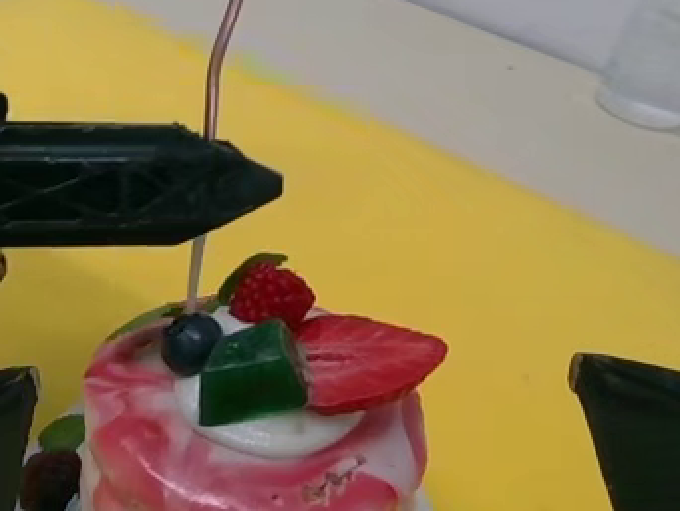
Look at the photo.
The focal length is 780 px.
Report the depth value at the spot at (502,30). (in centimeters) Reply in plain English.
The estimated depth of the spot at (502,30) from the camera is 70.4 cm.
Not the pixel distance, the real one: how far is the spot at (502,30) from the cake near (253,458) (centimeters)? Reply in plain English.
The distance separating the spot at (502,30) and the cake near (253,458) is roughly 61.3 cm.
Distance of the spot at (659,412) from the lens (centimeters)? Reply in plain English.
From where the picture was taken, the spot at (659,412) is about 8.9 cm away.
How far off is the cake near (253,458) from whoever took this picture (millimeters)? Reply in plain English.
In this image, the depth of the cake near (253,458) is roughly 159 mm.
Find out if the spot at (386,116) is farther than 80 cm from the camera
no
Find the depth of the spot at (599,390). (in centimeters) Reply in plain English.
The camera is separated from the spot at (599,390) by 10.2 cm.
